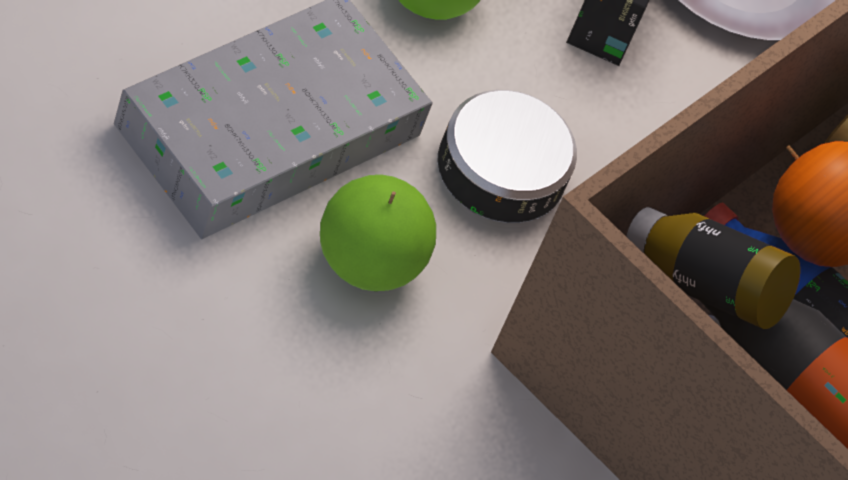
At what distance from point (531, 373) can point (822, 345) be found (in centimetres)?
18.8

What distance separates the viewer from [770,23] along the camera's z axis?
2225 millimetres

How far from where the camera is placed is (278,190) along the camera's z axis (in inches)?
80.50

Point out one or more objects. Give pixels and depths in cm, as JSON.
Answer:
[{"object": "bottle", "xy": [719, 264], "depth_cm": 190.7}]

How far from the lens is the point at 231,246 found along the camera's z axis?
2.034 m

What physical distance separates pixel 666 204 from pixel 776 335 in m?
0.148

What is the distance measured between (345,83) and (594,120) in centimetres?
18.0

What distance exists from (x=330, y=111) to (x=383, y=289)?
0.125 meters

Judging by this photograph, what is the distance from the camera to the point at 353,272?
2002 millimetres

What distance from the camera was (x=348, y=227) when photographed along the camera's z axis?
6.541 ft

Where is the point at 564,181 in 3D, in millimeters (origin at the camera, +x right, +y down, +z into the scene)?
(89, -37, 2081)

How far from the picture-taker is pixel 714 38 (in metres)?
2.221

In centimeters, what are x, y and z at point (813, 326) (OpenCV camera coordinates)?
(22.8, 5.1, 193.7)

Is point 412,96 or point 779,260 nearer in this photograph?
point 779,260

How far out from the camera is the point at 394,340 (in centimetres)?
202.3

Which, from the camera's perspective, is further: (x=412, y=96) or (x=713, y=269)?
(x=412, y=96)

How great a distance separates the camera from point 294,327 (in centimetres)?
201.1

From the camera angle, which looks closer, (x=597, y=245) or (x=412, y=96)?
(x=597, y=245)
